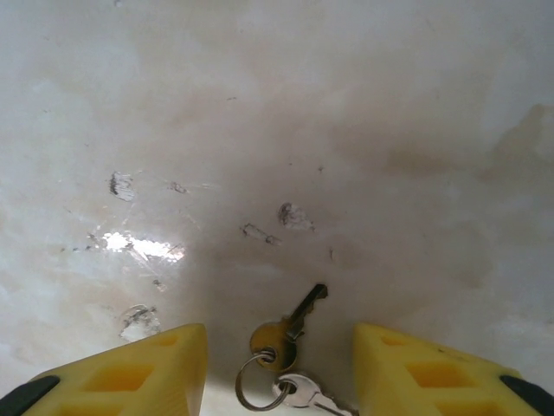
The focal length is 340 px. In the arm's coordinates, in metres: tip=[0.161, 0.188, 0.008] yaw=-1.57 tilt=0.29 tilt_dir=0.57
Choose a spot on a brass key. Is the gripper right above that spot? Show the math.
Brass key: pixel (275, 337)
Where the gripper would land: (280, 336)
Error right in the picture ≈ -0.001 m
Error up in the picture ≈ -0.001 m
Picture right, in the arm's axes = (cos(yaw), sin(yaw)) = (cos(-1.57), sin(-1.57)) = (0.001, -1.000)
Picture up, in the arm's axes = (-sin(yaw), cos(yaw)) = (1.000, 0.001)
Move = error right × picture right + error up × picture up = -0.001 × (0.001, -1.000) + (-0.001) × (1.000, 0.001) = (-0.001, 0.001) m
Target = tip + move = (0.161, 0.188) + (-0.001, 0.001) = (0.160, 0.189) m
Length of the move = √((-0.001)² + 0.001²) = 0.001 m
Lined up (within 0.02 m)? 0.001 < 0.02, so yes
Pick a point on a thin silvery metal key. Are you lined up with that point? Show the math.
Thin silvery metal key: pixel (308, 394)
Where the gripper would land: (280, 336)
Error right in the picture ≈ 0.009 m
Error up in the picture ≈ -0.019 m
Picture right, in the arm's axes = (cos(yaw), sin(yaw)) = (cos(-1.57), sin(-1.57)) = (0.001, -1.000)
Picture up, in the arm's axes = (-sin(yaw), cos(yaw)) = (1.000, 0.001)
Move = error right × picture right + error up × picture up = 0.009 × (0.001, -1.000) + (-0.019) × (1.000, 0.001) = (-0.019, -0.009) m
Target = tip + move = (0.161, 0.188) + (-0.019, -0.009) = (0.142, 0.179) m
Length of the move = √((-0.019)² + (-0.009)²) = 0.021 m
Lined up (within 0.02 m)? 0.021 ≥ 0.02, so no
